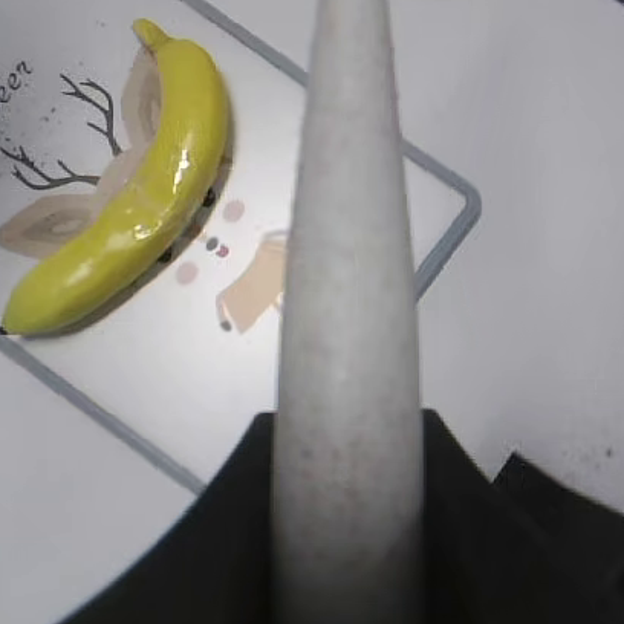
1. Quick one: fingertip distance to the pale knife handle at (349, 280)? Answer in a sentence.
From the fingertips, the distance to the pale knife handle at (349, 280) comes to 4.3 centimetres.
